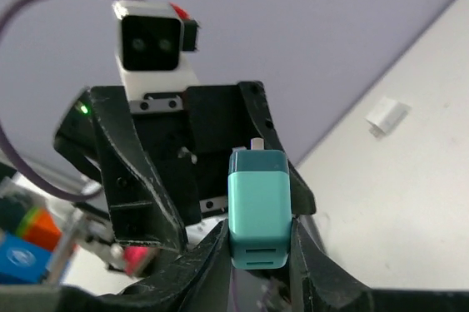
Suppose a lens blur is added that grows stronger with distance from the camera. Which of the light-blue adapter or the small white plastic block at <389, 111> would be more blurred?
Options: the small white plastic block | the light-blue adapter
the small white plastic block

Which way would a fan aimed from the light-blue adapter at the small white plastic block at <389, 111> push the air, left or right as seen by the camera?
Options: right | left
right

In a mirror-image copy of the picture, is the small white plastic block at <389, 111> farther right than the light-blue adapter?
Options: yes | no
no

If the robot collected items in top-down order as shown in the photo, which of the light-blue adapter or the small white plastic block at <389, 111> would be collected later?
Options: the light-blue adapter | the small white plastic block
the light-blue adapter

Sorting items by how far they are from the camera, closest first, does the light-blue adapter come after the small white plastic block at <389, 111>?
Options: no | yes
no

